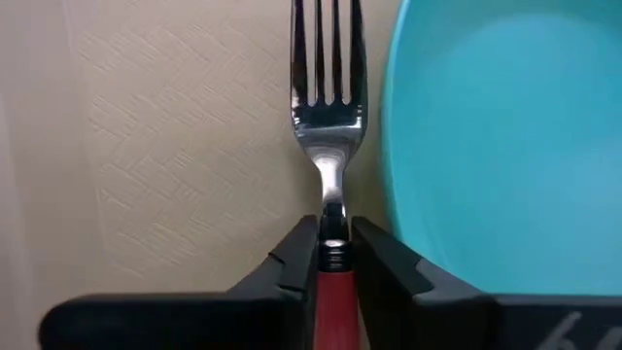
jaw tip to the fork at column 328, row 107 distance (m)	0.043
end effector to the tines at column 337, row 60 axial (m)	0.012
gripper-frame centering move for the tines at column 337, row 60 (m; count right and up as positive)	(-0.002, 0.056)
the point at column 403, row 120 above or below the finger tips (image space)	above
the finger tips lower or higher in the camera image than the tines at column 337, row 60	lower
